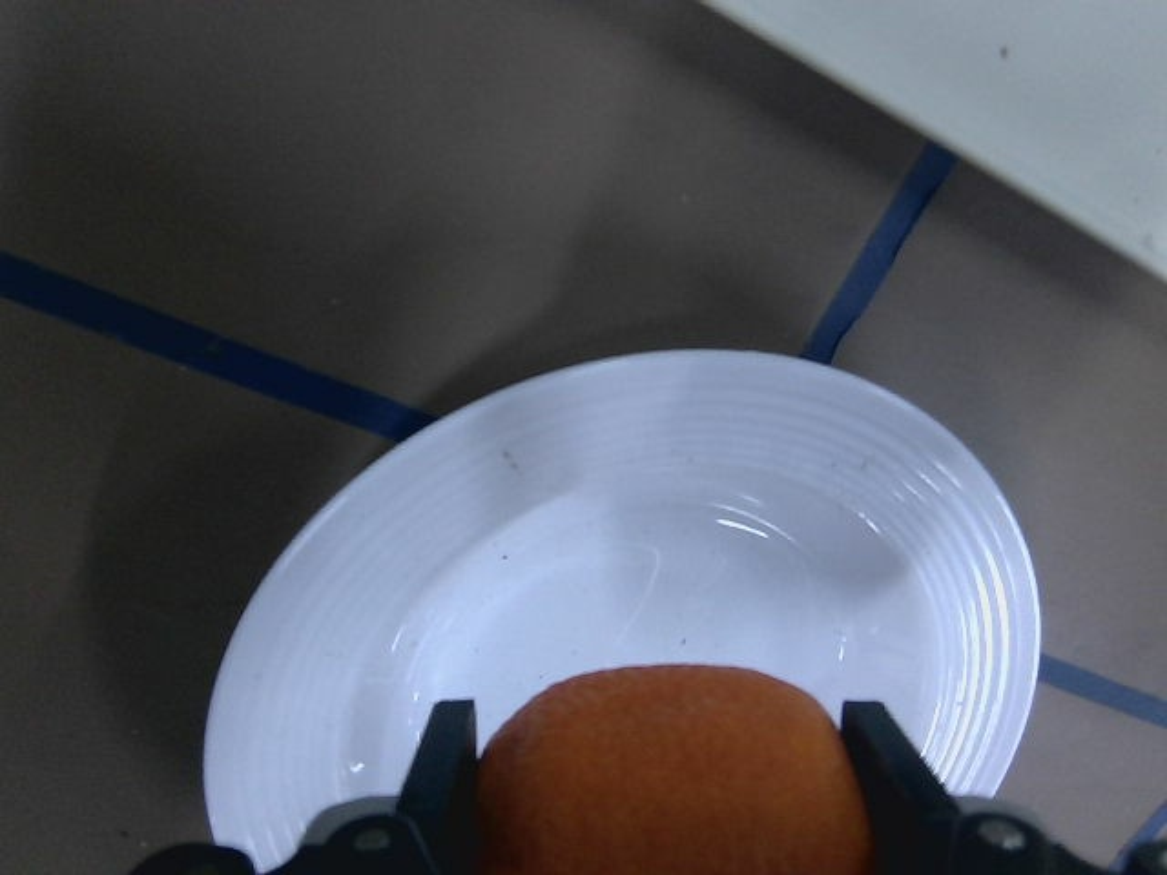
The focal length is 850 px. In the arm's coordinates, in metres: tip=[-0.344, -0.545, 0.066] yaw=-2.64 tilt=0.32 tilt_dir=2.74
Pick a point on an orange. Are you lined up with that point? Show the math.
Orange: pixel (679, 770)
Spot straight below the gripper: (653, 744)
Error right in the image ≈ 0.000 m
Error up in the image ≈ 0.009 m, ignoring height (the point only appears below the landing spot because of the viewpoint)
Image right, in the arm's axes = (cos(yaw), sin(yaw)) = (cos(-2.64), sin(-2.64)) = (-0.877, -0.481)
Image up, in the arm's axes = (-sin(yaw), cos(yaw)) = (0.481, -0.877)
Move = error right · image right + error up · image up = 0.000 · (-0.877, -0.481) + 0.009 · (0.481, -0.877) = (0.004, -0.008) m
Goal = tip + move = (-0.344, -0.545) + (0.004, -0.008) = (-0.340, -0.553) m
Distance to move = √(0.004² + (-0.008)²) = 0.009 m
Lined up (within 0.02 m)? 0.009 < 0.02, so yes
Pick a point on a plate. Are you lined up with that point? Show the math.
Plate: pixel (679, 505)
Spot straight below the gripper: (653, 744)
Error right in the image ≈ 0.023 m
Error up in the image ≈ 0.021 m
Image right, in the arm's axes = (cos(yaw), sin(yaw)) = (cos(-2.64), sin(-2.64)) = (-0.877, -0.481)
Image up, in the arm's axes = (-sin(yaw), cos(yaw)) = (0.481, -0.877)
Move = error right · image right + error up · image up = 0.023 · (-0.877, -0.481) + 0.021 · (0.481, -0.877) = (-0.010, -0.029) m
Goal = tip + move = (-0.344, -0.545) + (-0.010, -0.029) = (-0.354, -0.574) m
Distance to move = √((-0.010)² + (-0.029)²) = 0.031 m
Lined up (within 0.02 m)? 0.031 ≥ 0.02, so no
